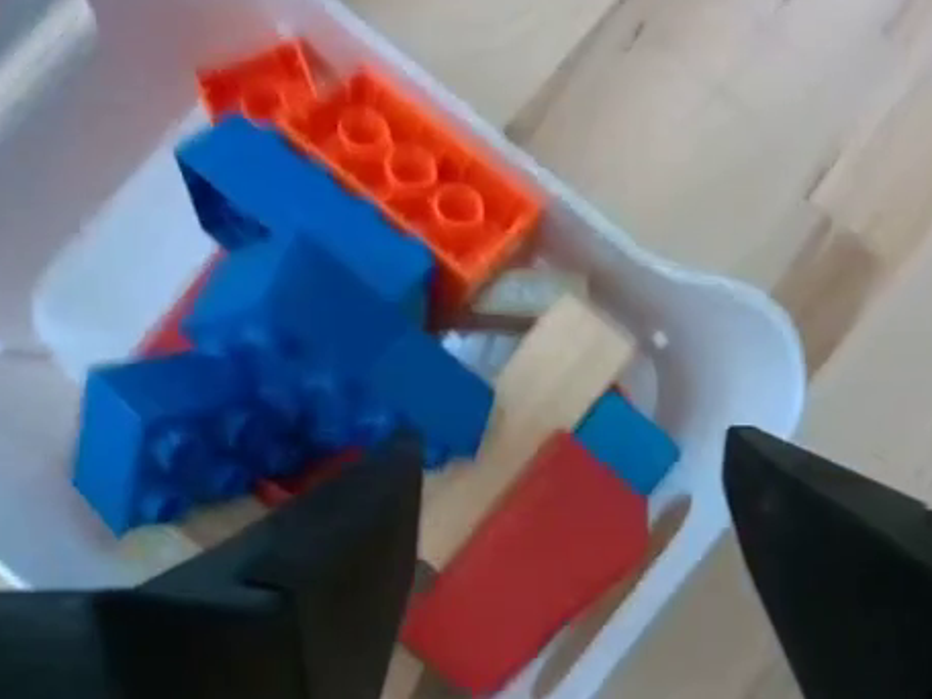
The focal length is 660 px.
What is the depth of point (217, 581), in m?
0.060
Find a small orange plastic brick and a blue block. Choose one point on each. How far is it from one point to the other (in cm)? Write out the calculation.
Small orange plastic brick: at (452, 199), depth ≈ 17.2 cm
Blue block: at (624, 440), depth ≈ 16.3 cm
Difference across the image ≈ 7.5 cm
Depth difference = 17.2 − 16.3 = 0.9 cm
Straight-line distance = √(difference across the image² + depth difference²) = √(7.5² + 0.9²) = 7.6 cm
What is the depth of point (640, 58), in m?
0.228
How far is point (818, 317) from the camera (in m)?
0.221
